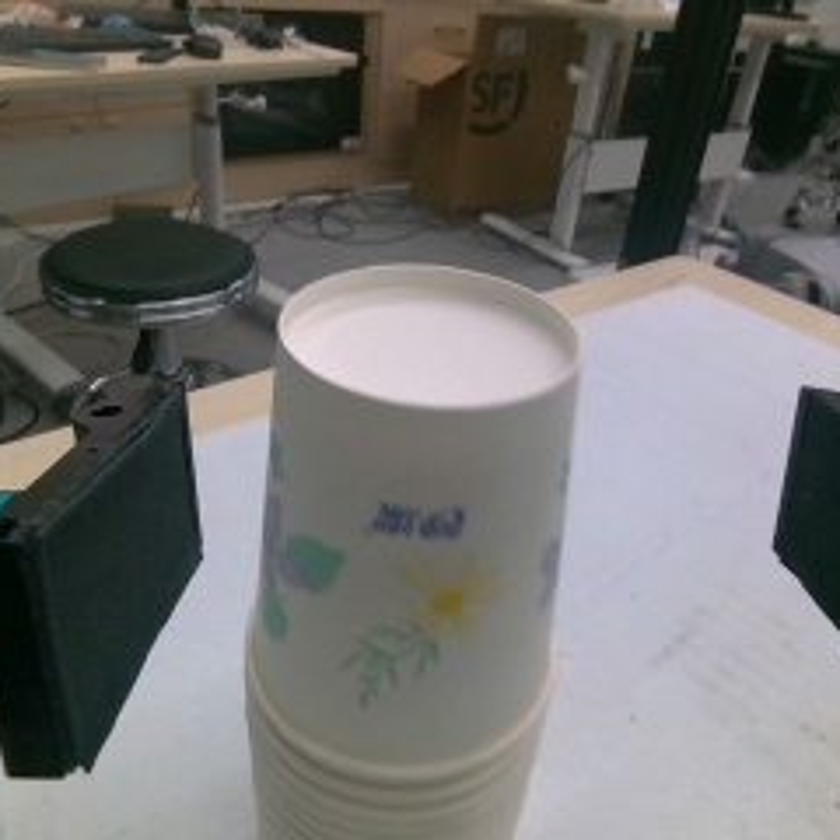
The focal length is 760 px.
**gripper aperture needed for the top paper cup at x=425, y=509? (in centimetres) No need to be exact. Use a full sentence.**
The top paper cup at x=425, y=509 measures 5 cm across.

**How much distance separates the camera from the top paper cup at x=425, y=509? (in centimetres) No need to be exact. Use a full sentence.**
In this image, the depth of the top paper cup at x=425, y=509 is roughly 12 cm.

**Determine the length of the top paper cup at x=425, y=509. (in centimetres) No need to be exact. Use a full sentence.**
End to end, the top paper cup at x=425, y=509 spans about 10 cm.

